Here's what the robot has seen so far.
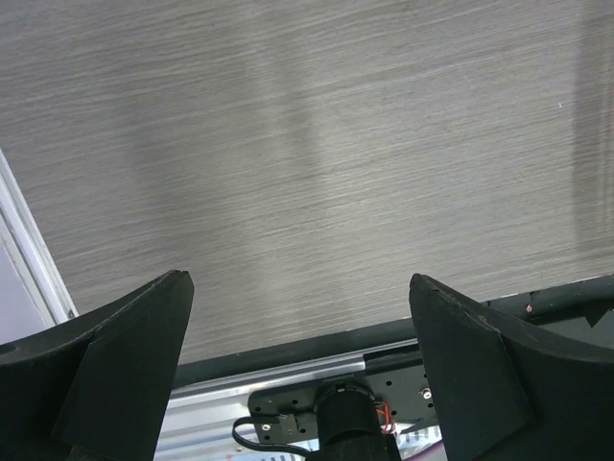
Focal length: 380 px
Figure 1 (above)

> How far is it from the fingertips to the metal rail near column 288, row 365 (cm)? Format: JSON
{"value_cm": 27.6}
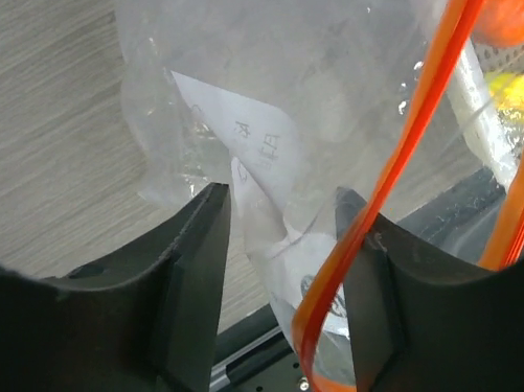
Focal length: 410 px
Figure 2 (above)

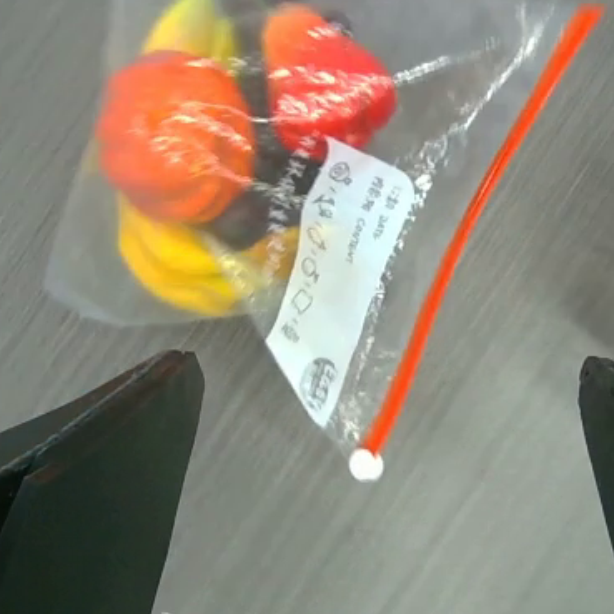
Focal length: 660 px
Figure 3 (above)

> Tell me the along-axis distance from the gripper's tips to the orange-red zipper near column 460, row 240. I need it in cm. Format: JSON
{"value_cm": 19.8}
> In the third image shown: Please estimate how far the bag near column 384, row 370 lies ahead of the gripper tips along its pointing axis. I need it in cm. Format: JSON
{"value_cm": 13.8}
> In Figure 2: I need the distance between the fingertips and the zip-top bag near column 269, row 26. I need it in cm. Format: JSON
{"value_cm": 21.2}
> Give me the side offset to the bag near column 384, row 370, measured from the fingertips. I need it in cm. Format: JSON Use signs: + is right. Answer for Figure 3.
{"right_cm": -0.6}
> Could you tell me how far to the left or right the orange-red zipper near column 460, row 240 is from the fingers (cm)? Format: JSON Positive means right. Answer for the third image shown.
{"right_cm": 4.0}
